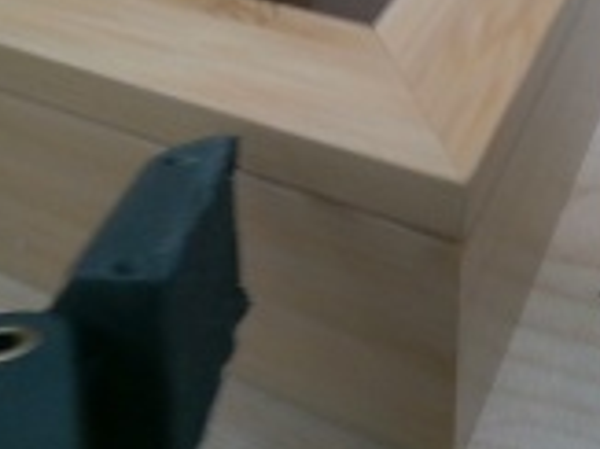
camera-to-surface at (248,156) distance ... 0.10 m
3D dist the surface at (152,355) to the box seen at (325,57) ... 0.05 m
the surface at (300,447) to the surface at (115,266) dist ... 0.11 m
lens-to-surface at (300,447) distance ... 0.17 m
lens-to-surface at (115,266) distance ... 0.07 m
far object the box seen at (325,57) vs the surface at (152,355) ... the box seen at (325,57)
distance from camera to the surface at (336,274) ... 0.12 m
